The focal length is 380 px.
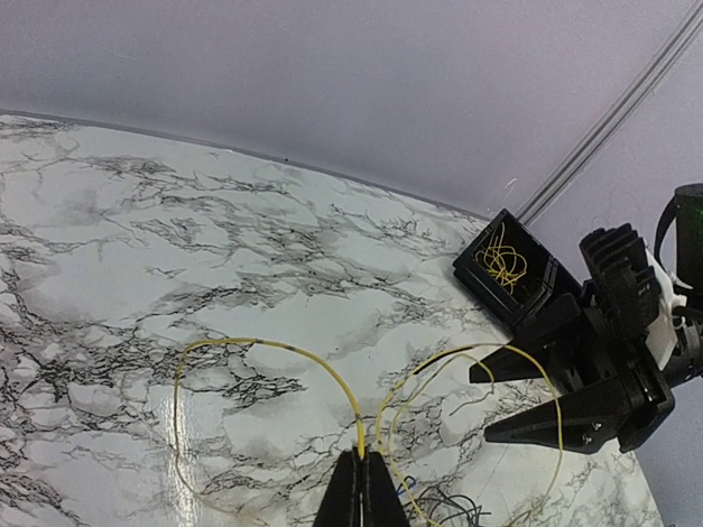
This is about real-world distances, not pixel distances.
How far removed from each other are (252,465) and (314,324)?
0.479ft

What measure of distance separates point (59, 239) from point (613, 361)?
1.368 feet

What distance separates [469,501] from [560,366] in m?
0.164

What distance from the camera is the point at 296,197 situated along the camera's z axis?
18.34 inches

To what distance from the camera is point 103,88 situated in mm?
364

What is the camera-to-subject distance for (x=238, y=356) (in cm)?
28.7

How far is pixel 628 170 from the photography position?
59.7 cm

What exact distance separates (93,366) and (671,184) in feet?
2.823

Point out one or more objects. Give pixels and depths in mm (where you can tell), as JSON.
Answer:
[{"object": "long yellow cable", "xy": [317, 359]}, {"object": "bin", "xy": [491, 295], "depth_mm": 481}]

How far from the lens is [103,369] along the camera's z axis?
22.3 centimetres

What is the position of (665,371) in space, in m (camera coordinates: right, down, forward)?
(0.188, 0.064, 0.166)

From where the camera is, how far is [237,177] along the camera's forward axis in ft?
1.427

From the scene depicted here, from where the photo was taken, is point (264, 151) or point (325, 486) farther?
point (264, 151)

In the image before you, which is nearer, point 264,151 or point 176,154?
point 176,154

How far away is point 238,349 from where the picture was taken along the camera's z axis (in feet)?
0.956

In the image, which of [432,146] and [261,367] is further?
[432,146]

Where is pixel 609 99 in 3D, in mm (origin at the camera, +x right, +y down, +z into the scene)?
(510, -330, 584)

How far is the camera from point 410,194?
0.657 m
